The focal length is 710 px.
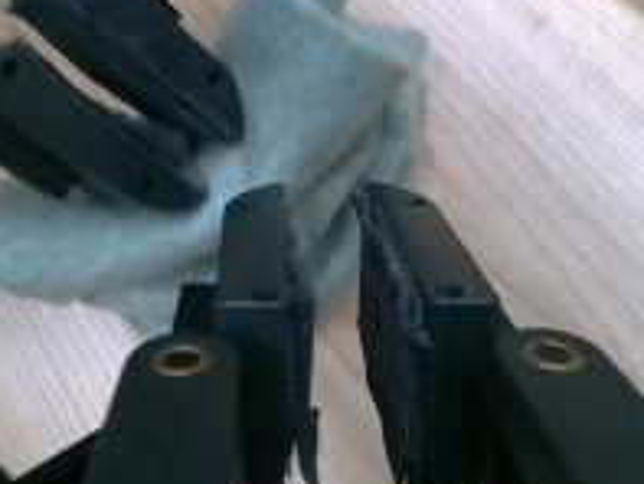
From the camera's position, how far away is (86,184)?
112 mm

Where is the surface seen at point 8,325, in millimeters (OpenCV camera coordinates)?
(-68, 18, 151)

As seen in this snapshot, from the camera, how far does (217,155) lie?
11.8 centimetres

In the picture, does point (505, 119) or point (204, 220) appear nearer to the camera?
point (204, 220)

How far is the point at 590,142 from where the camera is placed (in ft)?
0.470

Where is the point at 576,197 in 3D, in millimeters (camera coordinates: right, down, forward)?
(49, -9, 141)

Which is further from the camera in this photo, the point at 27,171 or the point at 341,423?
the point at 341,423

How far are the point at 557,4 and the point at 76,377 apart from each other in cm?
12.8

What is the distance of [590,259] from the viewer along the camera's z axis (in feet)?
0.451

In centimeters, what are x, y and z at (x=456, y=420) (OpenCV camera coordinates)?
(1.3, 1.7, 7.2)

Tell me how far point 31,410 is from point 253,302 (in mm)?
100

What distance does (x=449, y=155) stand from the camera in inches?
5.77

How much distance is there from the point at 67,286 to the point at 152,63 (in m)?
0.043

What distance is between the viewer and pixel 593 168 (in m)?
0.142

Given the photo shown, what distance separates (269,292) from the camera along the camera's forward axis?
67 mm

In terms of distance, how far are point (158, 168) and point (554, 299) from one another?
0.252 ft

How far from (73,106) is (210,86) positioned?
2.4 cm

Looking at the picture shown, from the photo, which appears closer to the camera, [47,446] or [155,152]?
[155,152]

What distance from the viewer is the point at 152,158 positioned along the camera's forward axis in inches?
4.28

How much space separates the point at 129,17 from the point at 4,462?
9.5cm

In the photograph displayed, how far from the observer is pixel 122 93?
0.112 metres
